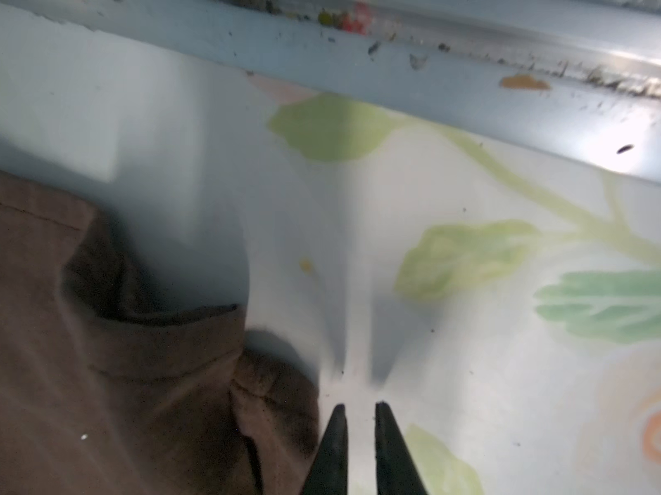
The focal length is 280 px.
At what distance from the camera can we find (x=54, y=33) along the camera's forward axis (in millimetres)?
118

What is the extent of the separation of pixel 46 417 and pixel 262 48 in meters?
0.19

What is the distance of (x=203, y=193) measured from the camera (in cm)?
11.1

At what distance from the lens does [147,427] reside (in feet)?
0.31

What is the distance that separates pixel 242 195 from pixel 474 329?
9.2cm

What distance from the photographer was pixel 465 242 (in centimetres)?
8.2

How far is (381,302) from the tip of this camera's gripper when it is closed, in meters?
0.04

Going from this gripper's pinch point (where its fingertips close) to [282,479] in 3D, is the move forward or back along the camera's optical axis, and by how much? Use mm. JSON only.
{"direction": "forward", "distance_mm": 22}

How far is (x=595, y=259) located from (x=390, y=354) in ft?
0.22

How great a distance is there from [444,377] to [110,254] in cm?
13.1

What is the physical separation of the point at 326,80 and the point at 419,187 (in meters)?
0.05

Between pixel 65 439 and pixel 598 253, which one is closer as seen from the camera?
pixel 598 253

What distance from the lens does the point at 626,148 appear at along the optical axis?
0.250ft

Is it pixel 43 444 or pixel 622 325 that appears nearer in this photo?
pixel 622 325

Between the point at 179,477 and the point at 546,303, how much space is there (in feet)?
0.44

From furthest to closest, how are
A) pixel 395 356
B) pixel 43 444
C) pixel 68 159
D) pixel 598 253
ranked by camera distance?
pixel 43 444, pixel 68 159, pixel 395 356, pixel 598 253

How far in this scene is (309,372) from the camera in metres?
0.11

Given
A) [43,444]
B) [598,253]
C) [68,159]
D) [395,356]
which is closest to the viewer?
[598,253]

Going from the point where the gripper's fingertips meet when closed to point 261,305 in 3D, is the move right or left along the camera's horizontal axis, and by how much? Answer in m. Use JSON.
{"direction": "left", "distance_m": 0.035}

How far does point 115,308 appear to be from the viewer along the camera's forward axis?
0.10 m

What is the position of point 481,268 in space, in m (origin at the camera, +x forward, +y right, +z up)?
(0.082, 0.047, -0.006)

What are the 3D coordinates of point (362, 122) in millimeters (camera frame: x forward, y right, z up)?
(85, 10, 36)

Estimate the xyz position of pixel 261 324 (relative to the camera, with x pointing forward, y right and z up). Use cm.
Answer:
(11.7, -2.8, -3.0)

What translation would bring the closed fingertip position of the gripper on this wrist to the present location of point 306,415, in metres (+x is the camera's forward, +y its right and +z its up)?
(0.016, -0.017, -0.009)

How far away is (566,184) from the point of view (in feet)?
0.23

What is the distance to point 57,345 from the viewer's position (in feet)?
0.42

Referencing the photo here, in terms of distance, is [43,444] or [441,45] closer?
[441,45]
